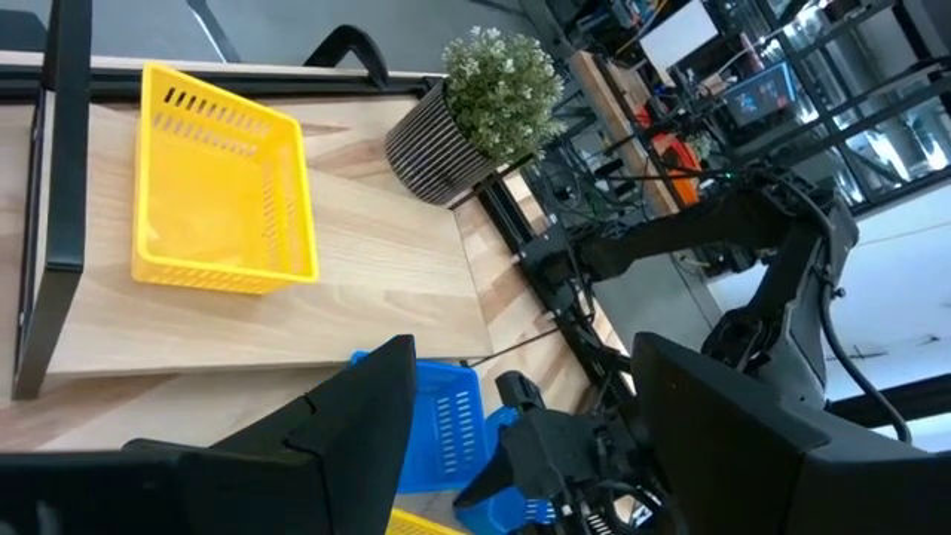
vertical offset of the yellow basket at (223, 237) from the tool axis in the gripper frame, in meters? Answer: You'd move 0.045 m down.
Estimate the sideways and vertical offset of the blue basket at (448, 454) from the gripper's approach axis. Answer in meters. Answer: You'd move 0.044 m to the left and 0.286 m down.
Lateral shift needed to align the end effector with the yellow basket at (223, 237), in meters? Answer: Estimate: 0.209 m to the left.
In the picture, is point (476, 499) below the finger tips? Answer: Yes.
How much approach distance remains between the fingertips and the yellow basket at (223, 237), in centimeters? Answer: 26.0 cm ahead.
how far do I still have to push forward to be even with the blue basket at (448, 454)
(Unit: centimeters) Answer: Approx. 30.1 cm.
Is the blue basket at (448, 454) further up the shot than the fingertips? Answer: No.
